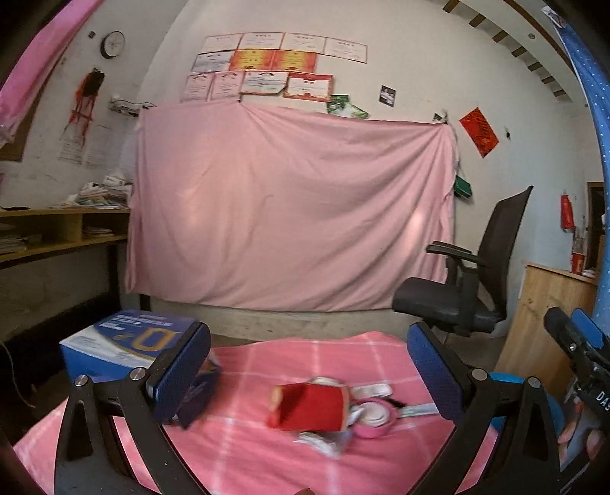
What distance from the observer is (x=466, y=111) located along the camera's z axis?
114.3 cm

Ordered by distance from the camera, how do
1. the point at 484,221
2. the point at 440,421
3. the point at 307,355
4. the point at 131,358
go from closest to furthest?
the point at 131,358 < the point at 440,421 < the point at 307,355 < the point at 484,221

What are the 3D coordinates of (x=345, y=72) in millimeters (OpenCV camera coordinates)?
(234, -1125, 1090)

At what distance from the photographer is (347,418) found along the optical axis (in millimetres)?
197

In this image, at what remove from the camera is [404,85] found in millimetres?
1112

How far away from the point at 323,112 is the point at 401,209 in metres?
0.699

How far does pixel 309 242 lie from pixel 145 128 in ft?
3.931

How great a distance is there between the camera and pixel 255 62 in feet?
3.438

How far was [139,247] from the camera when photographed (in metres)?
1.014

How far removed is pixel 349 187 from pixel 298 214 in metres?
0.302

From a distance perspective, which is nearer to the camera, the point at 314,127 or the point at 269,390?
the point at 269,390

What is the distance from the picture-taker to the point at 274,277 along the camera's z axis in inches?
47.34

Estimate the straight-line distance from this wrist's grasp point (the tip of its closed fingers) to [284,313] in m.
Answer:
1.179

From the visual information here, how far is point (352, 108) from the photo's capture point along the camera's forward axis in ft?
3.698

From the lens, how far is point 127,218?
933 millimetres

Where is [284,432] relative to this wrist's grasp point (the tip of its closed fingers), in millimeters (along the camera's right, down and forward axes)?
(-23, 151, 63)

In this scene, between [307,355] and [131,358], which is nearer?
[131,358]

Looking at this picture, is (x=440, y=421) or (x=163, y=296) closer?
(x=440, y=421)

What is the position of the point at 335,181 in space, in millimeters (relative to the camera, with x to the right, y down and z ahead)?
(147, -386, 1146)

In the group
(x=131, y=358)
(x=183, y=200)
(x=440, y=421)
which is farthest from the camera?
(x=183, y=200)

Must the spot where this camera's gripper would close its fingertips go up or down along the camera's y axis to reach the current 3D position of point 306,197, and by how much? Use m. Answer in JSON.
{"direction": "up", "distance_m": 0.332}

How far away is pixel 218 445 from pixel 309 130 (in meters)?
1.286

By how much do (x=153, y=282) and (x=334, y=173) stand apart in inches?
45.66

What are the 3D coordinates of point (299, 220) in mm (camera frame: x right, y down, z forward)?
(-38, -184, 1176)

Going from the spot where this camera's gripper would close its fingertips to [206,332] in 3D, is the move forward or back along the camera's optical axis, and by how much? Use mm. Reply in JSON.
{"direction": "back", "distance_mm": 30}

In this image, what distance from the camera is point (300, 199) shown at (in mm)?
1160

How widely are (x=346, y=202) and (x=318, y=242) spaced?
25.4 centimetres
